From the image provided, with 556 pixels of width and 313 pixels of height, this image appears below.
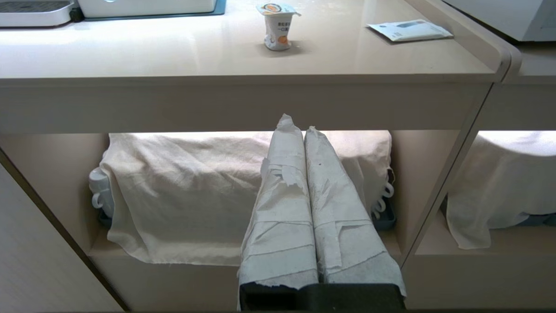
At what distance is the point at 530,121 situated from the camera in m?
0.489

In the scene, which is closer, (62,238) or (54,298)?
(62,238)

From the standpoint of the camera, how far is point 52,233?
2.216 feet

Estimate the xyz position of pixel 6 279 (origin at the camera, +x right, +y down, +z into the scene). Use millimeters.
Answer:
(-748, 338, 816)

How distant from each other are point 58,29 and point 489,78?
77.9 centimetres

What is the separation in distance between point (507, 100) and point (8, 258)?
112.6cm

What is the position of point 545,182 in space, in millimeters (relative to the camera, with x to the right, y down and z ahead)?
(639, 61, 712)

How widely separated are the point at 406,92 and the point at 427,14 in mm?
288

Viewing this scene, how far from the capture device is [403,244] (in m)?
0.755

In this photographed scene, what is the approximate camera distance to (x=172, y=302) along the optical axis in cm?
94.4

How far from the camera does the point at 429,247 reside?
77.9cm

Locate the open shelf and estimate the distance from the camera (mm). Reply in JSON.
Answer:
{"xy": [116, 251], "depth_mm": 777}

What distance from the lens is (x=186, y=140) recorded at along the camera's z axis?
0.777 m

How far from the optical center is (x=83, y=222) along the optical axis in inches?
29.18

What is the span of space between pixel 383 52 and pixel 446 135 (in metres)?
0.200

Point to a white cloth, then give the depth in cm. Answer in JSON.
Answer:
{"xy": [188, 194], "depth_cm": 75.5}

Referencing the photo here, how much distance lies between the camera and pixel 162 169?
29.48 inches

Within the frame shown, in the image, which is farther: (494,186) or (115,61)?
(494,186)

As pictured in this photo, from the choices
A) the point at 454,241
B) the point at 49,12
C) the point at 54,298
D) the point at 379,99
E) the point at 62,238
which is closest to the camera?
the point at 379,99
